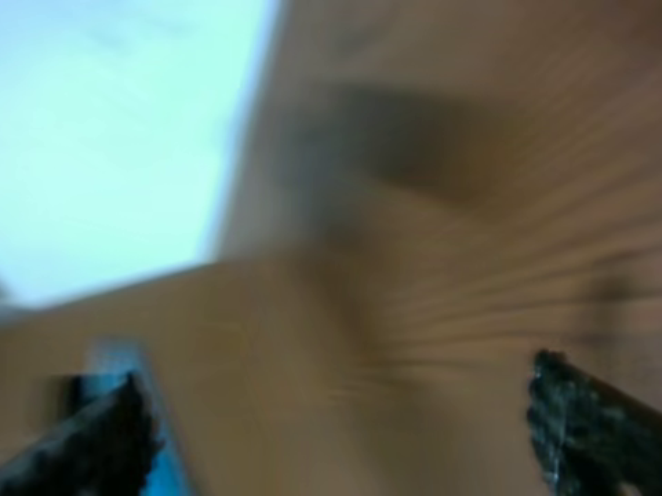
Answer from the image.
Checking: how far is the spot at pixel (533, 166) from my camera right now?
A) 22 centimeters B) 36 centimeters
A
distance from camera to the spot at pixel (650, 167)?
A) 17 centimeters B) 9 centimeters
A
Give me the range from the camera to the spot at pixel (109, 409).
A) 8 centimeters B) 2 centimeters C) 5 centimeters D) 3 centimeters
A
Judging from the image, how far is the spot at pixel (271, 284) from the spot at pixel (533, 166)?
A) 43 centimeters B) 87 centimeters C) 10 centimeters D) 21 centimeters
A
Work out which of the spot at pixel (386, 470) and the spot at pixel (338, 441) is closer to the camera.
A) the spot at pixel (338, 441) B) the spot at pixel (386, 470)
B
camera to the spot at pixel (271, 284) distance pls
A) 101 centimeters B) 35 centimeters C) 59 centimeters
C
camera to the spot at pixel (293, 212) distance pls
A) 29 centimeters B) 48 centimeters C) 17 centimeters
B
